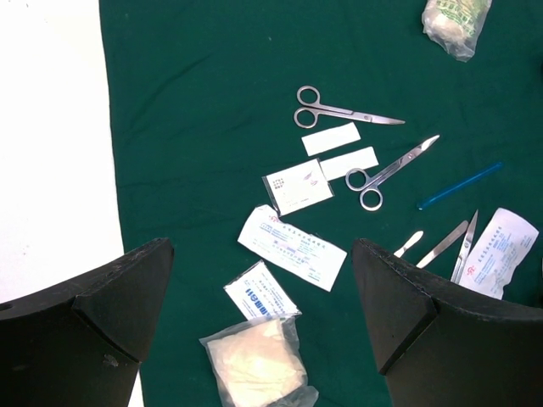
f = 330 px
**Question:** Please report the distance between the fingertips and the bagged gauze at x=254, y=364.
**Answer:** My estimate: 20.7 cm.

